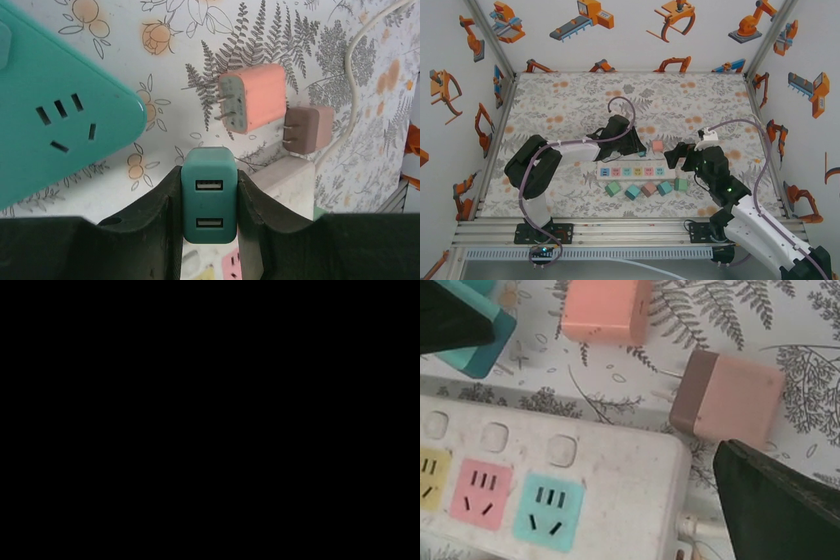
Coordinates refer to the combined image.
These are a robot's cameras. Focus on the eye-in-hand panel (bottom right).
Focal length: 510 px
Find: distance between gripper tips and the pink plug seen at (605, 306).
(a) 85 mm
(b) 145 mm
(c) 246 mm
(d) 50 mm
Answer:
b
